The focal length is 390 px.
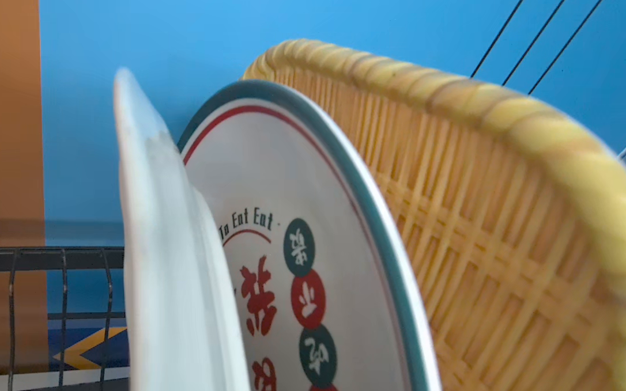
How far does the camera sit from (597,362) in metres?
0.083

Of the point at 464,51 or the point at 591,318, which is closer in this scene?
the point at 591,318

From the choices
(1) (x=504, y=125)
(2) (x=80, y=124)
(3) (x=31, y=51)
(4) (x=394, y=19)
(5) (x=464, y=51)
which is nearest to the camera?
(1) (x=504, y=125)

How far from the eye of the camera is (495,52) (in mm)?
354

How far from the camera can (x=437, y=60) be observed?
33.6 cm

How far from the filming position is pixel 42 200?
0.263 m

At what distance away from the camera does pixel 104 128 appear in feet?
0.829

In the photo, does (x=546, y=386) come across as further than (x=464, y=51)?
No

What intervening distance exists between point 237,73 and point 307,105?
0.184m

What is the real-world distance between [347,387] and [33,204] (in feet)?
0.905

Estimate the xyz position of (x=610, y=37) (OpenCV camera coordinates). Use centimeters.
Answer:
(23.9, -12.1, 39.4)

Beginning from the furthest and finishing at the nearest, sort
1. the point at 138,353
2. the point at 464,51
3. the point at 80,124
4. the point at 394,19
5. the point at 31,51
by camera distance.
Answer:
the point at 464,51 → the point at 394,19 → the point at 80,124 → the point at 31,51 → the point at 138,353

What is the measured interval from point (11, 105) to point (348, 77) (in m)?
0.219

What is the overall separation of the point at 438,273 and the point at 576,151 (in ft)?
0.147

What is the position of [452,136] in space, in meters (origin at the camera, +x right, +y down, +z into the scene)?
(0.034, -0.014, 0.112)

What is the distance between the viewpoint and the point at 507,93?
102 millimetres

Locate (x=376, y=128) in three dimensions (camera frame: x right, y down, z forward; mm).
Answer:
(19, -20, 135)

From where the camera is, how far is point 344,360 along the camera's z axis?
4.29 inches

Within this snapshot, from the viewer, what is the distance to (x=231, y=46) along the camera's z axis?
26.0 cm

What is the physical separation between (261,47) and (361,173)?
0.205 m

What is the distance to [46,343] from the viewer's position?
354 mm

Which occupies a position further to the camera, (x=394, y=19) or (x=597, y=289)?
(x=394, y=19)

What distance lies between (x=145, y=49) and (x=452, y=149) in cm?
20.3
